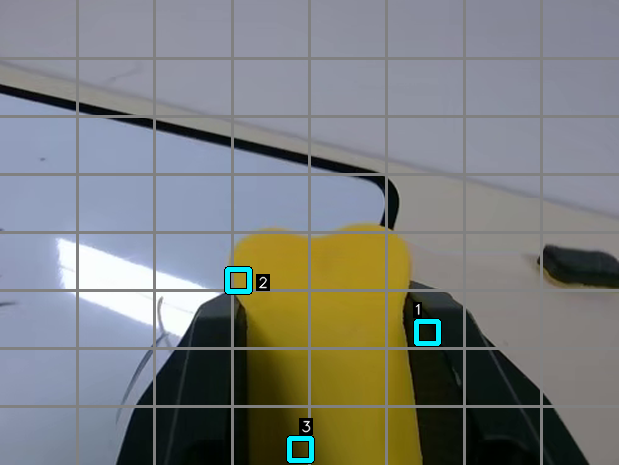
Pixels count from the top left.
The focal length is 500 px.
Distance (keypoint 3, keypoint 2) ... 1.3 inches
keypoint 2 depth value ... 3.7 inches
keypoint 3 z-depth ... 3.1 inches
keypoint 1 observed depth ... 3.2 inches
